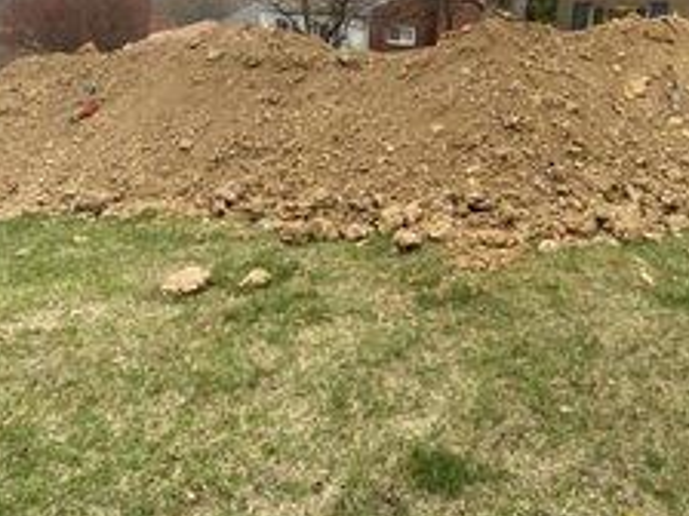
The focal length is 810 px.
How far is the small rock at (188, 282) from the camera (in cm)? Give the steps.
Endpoints: (160, 289), (211, 272)
Real size ≈ 32.7 cm
Apparent size = √((211 - 160)² + (289 - 272)²) = 54 px
Depth = focal length · real size / apparent size = 810 · 32.7 / 54 = 490.5 cm
